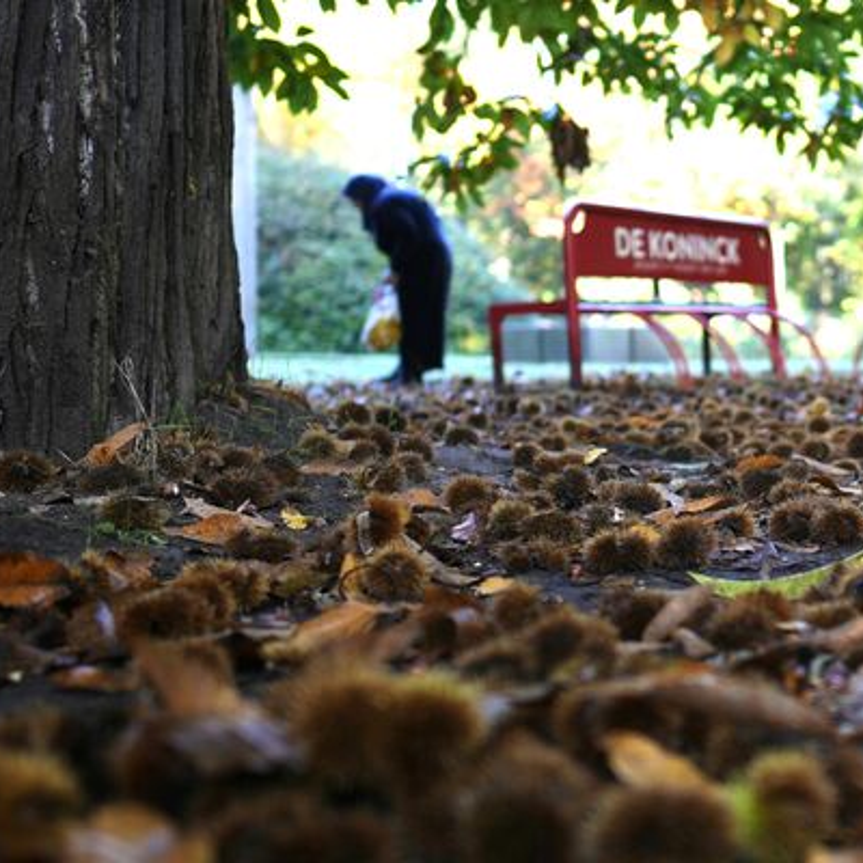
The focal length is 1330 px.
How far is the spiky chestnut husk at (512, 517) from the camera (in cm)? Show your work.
Edges: (487, 513), (533, 513)
Real span ≈ 10.1 cm
Span in pixels = 533 − 487 = 46 px
Depth = focal length × real span / span in pixels = 1330 × 10.1 / 46 = 292.0 cm
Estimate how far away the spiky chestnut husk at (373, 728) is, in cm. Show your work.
Edges: (285, 708), (486, 729)
Real span ≈ 18.6 cm
Span in pixels = √((486 − 285)² + (729 − 708)²) = 202 px
Depth = focal length × real span / span in pixels = 1330 × 18.6 / 202 = 122.5 cm
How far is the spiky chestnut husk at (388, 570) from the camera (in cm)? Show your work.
Edges: (355, 577), (429, 577)
Real span ≈ 12.8 cm
Span in pixels = 429 − 355 = 74 px
Depth = focal length × real span / span in pixels = 1330 × 12.8 / 74 = 230.1 cm
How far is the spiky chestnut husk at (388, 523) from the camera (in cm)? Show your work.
Edges: (379, 493), (379, 547)
Real span ≈ 10.7 cm
Span in pixels = 547 − 493 = 54 px
Depth = focal length × real span / span in pixels = 1330 × 10.7 / 54 = 263.5 cm
